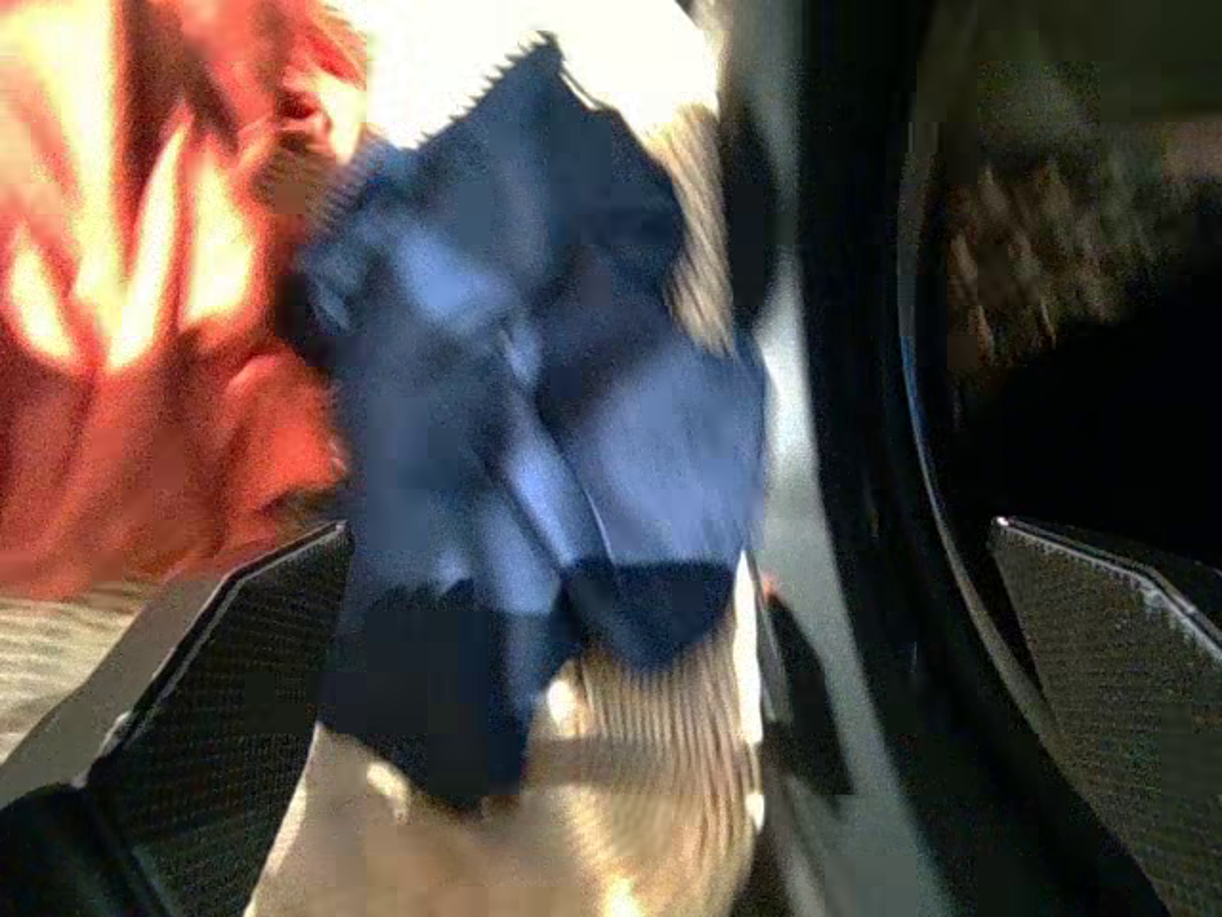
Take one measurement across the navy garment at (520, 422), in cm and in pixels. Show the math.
Physical size ≈ 11.3 cm
Edge pixels: (347, 437), (762, 402)
Apparent size = √((762 − 347)² + (437 − 402)²) = 416 px
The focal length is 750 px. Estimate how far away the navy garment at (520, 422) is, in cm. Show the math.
Distance = focal length × physical size ÷ apparent size = 750 × 11.3 ÷ 416 = 20.4 cm
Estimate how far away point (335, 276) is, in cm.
21.2
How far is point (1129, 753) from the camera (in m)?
0.08
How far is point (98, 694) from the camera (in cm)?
6.5
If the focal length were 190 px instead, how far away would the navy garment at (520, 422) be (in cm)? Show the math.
Distance = focal length × physical size ÷ apparent size = 190 × 11.3 ÷ 416 = 5.2 cm
